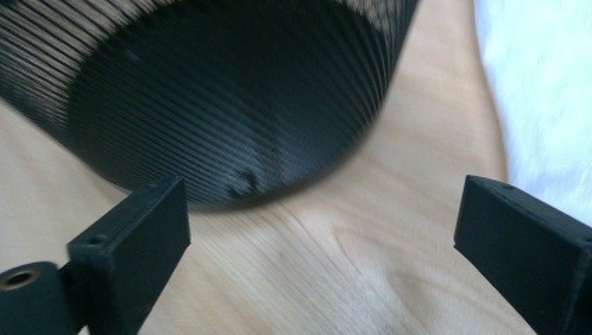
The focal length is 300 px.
**So how far away from us is the bag near (x=538, y=84) in this picture?**
roughly 19.5 cm

**Depth of the point at (x=429, y=141) from the viewer?**
roughly 17.5 cm

**From the camera's point of view, how much farther is the point at (x=490, y=64) than the point at (x=240, y=321)?**
roughly 7.4 cm

